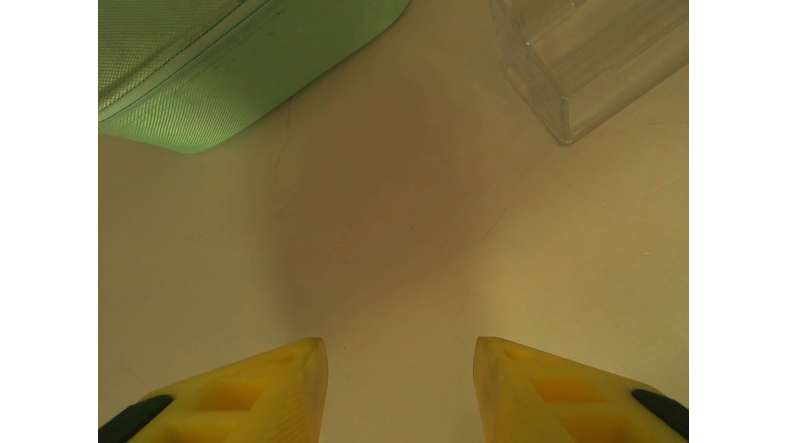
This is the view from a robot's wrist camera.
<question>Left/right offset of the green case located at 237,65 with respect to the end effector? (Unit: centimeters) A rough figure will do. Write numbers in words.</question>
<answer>left nine centimetres</answer>
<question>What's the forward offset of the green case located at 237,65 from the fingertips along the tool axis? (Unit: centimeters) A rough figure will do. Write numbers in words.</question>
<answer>fifteen centimetres</answer>
